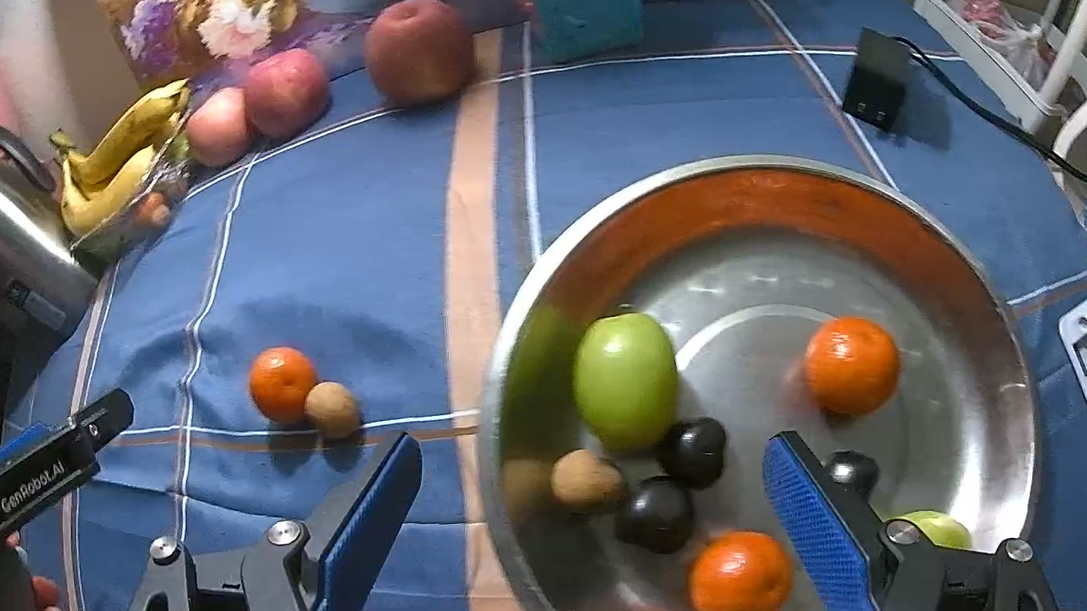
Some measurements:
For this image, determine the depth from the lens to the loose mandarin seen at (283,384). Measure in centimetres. 18.3 cm.
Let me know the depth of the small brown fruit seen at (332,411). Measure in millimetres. The small brown fruit seen at (332,411) sits about 182 mm away.
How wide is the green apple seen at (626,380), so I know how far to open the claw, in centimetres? Somewhere near 3.9 cm.
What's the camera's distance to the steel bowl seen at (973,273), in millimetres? Depth: 161 mm.
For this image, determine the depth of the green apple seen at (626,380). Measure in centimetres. The depth is 15.8 cm.
